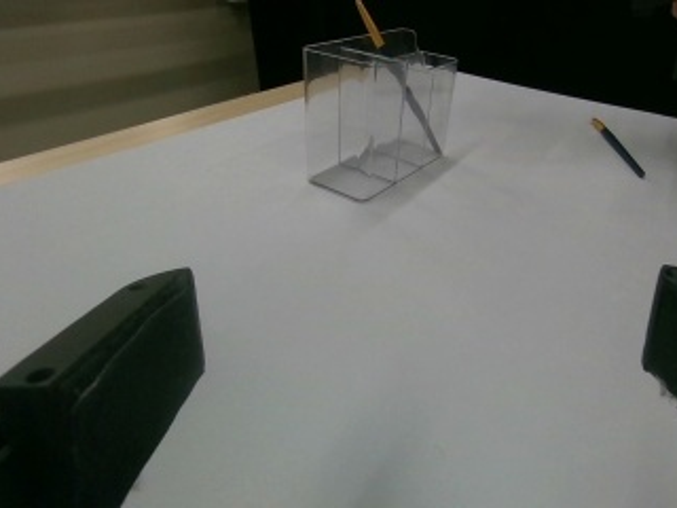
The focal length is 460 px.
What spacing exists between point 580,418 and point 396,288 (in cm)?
11.5

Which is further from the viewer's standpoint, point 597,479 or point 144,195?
point 144,195

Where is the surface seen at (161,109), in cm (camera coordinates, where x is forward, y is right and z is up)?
(161.1, -59.6, 49.3)

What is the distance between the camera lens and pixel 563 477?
17.2cm

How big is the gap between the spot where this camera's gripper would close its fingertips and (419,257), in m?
0.182

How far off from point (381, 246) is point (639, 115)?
443 millimetres

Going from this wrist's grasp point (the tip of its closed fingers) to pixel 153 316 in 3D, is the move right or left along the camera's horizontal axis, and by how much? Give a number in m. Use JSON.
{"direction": "left", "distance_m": 0.049}

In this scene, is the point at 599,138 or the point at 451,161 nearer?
the point at 451,161

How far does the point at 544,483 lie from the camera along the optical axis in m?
0.170

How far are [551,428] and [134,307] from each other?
0.181 meters

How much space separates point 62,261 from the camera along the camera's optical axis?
0.283 m

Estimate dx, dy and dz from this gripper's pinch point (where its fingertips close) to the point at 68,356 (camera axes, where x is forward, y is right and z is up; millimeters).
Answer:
(-48, -55, -6)

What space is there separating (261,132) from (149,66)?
50.62 inches

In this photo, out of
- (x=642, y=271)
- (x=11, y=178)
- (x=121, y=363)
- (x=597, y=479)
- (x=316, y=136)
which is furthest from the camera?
(x=11, y=178)

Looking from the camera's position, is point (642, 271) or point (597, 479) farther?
point (642, 271)

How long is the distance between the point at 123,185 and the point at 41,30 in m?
1.236

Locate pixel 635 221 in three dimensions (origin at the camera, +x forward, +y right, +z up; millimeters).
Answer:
(330, 227, 25)

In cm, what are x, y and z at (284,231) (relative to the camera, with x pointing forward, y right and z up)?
(31.3, -3.5, 1.5)

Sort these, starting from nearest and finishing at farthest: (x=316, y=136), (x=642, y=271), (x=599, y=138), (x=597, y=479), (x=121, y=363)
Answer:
(x=121, y=363)
(x=597, y=479)
(x=642, y=271)
(x=316, y=136)
(x=599, y=138)

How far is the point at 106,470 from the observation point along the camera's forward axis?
67 millimetres

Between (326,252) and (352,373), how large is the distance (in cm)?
9.8

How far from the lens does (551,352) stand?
0.736 feet

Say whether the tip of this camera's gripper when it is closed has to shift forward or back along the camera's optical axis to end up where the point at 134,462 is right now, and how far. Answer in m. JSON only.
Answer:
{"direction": "back", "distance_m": 0.040}

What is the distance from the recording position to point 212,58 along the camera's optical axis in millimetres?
1688

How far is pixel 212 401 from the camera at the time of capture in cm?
20.2

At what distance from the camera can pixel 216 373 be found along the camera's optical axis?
21.4 centimetres

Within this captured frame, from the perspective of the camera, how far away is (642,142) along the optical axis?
1.505 ft
